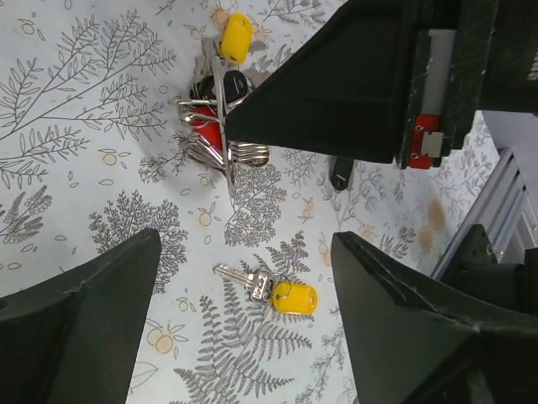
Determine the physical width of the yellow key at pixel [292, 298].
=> 21 millimeters
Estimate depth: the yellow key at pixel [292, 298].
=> 283 millimeters
